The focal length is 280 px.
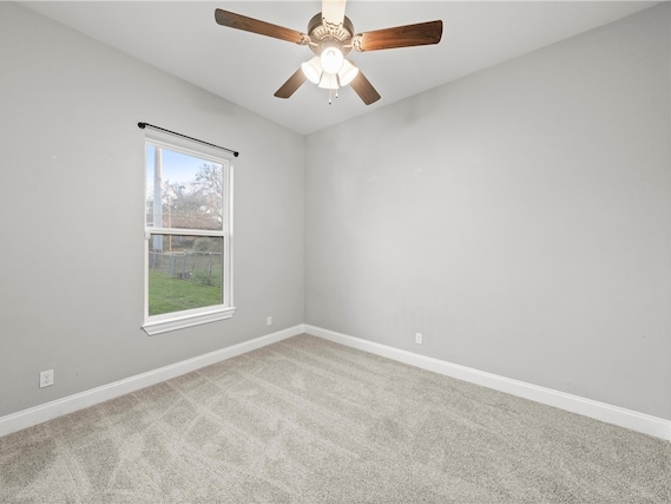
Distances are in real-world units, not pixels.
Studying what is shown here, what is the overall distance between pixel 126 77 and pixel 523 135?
11.5 feet

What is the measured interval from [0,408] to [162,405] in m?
0.95

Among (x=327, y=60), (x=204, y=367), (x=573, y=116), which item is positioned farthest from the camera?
(x=204, y=367)

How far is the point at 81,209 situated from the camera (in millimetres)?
2273

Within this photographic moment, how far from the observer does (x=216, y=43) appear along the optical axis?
7.73 ft

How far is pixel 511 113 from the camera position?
2521mm

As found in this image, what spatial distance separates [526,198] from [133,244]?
3.49 meters

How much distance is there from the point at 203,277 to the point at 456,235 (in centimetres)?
278

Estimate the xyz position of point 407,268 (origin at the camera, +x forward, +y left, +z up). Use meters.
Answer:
(3.19, -0.81, -0.19)

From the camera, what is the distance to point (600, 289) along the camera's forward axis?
7.03 feet

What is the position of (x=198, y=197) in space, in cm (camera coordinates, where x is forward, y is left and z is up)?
(318, 152, 60)

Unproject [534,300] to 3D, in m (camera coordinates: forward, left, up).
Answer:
(2.42, -1.70, -0.41)

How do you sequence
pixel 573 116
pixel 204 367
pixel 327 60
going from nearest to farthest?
pixel 327 60 → pixel 573 116 → pixel 204 367

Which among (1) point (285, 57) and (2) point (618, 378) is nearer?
(2) point (618, 378)

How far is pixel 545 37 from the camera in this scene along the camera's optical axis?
224cm

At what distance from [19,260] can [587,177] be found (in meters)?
4.21

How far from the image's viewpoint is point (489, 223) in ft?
8.66

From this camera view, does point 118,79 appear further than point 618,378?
Yes

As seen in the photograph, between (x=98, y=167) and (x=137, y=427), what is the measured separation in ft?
6.70

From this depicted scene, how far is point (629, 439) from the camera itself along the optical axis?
189 cm

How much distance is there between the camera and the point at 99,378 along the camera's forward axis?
7.76ft

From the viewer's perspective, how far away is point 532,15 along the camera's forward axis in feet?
6.71

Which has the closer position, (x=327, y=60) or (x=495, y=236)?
(x=327, y=60)
